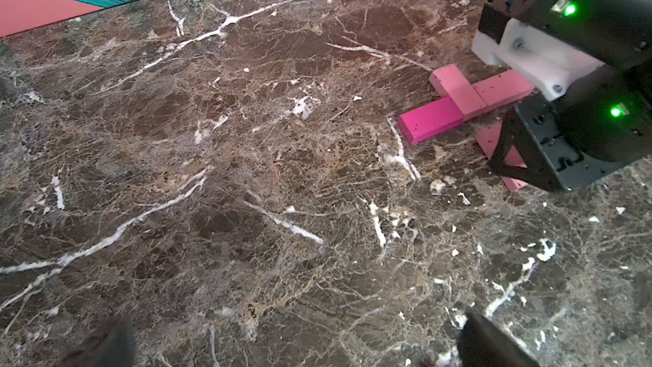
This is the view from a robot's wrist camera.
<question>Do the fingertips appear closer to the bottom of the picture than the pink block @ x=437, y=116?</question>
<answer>Yes.</answer>
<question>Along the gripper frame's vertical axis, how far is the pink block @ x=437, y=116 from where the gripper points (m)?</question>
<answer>It's 0.054 m down in the gripper's frame.</answer>
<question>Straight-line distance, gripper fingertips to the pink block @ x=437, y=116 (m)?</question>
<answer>Around 0.308 m to the pink block @ x=437, y=116.</answer>
